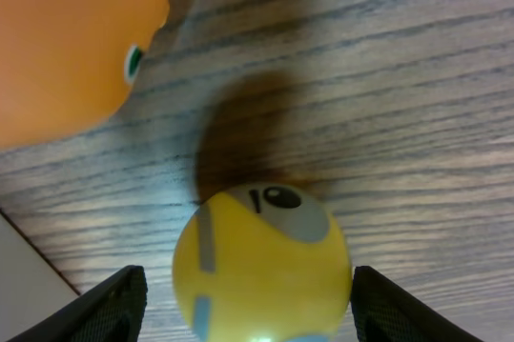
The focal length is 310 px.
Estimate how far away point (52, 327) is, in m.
0.059
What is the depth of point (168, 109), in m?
0.104
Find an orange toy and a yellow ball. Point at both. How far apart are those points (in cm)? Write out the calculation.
Orange toy: pixel (41, 56), depth ~ 4.6 cm
Yellow ball: pixel (261, 270), depth ~ 8.4 cm
Gap in the image plane ~ 5.6 cm
Depth gap = 8.4 - 4.6 = 3.8 cm
Total distance = sqrt(gap in the image plane**2 + depth gap**2) = sqrt(5.6**2 + 3.8**2) = 6.8 cm
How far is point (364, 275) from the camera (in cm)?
8.5
